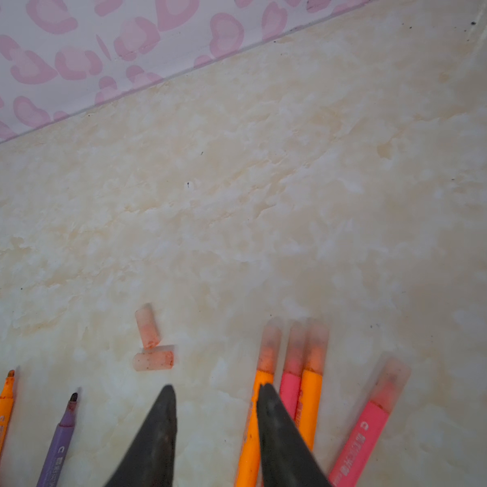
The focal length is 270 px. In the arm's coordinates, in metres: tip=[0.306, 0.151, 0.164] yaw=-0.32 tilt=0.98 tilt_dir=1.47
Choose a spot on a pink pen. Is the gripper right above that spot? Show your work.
Pink pen: at (386, 393)
Spot straight below the gripper: (267, 397)
Gap right in the picture ~ 0.088 m
Gap up in the picture ~ 0.003 m
Picture right, in the arm's axes = (cos(yaw), sin(yaw)) = (cos(-0.32), sin(-0.32)) = (0.949, -0.315)
Picture up, in the arm's axes = (-sin(yaw), cos(yaw)) = (0.315, 0.949)
Move = gap right * picture right + gap up * picture up = 0.088 * (0.949, -0.315) + 0.003 * (0.315, 0.949) = (0.084, -0.025) m
Target = tip + move = (0.306, 0.151) + (0.084, -0.025) = (0.390, 0.126) m
Length of the move = sqrt(0.084**2 + (-0.025)**2) = 0.088 m
Lined up (within 0.02 m)? 0.088 >= 0.02, so no
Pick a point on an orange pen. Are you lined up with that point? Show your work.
Orange pen: at (2, 413)
Spot straight below the gripper: (267, 397)
Gap right in the picture ~ -0.269 m
Gap up in the picture ~ -0.013 m
Picture right, in the arm's axes = (cos(yaw), sin(yaw)) = (cos(-0.32), sin(-0.32)) = (0.949, -0.315)
Picture up, in the arm's axes = (-sin(yaw), cos(yaw)) = (0.315, 0.949)
Move = gap right * picture right + gap up * picture up = -0.269 * (0.949, -0.315) + (-0.013) * (0.315, 0.949) = (-0.259, 0.072) m
Target = tip + move = (0.306, 0.151) + (-0.259, 0.072) = (0.047, 0.223) m
Length of the move = sqrt((-0.259)**2 + 0.072**2) = 0.269 m
Lined up (within 0.02 m)? 0.269 >= 0.02, so no
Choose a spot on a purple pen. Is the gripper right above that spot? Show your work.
Purple pen: at (61, 438)
Spot straight below the gripper: (267, 397)
Gap right in the picture ~ -0.194 m
Gap up in the picture ~ -0.033 m
Picture right, in the arm's axes = (cos(yaw), sin(yaw)) = (cos(-0.32), sin(-0.32)) = (0.949, -0.315)
Picture up, in the arm's axes = (-sin(yaw), cos(yaw)) = (0.315, 0.949)
Move = gap right * picture right + gap up * picture up = -0.194 * (0.949, -0.315) + (-0.033) * (0.315, 0.949) = (-0.195, 0.030) m
Target = tip + move = (0.306, 0.151) + (-0.195, 0.030) = (0.111, 0.181) m
Length of the move = sqrt((-0.195)**2 + 0.030**2) = 0.197 m
Lined up (within 0.02 m)? 0.197 >= 0.02, so no
